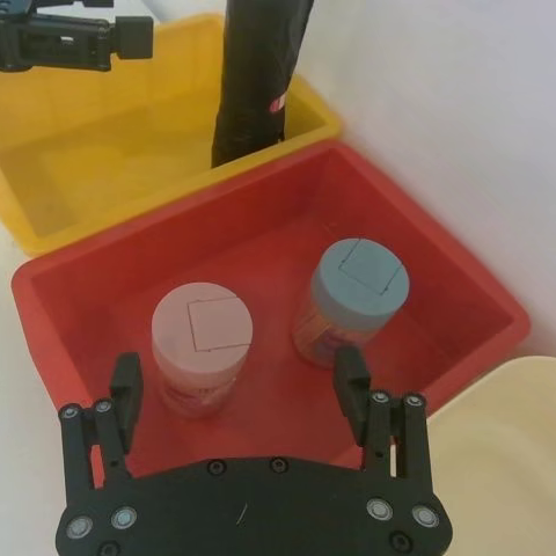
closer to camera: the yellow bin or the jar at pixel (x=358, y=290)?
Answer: It's the jar.
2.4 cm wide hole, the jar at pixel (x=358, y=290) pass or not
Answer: No
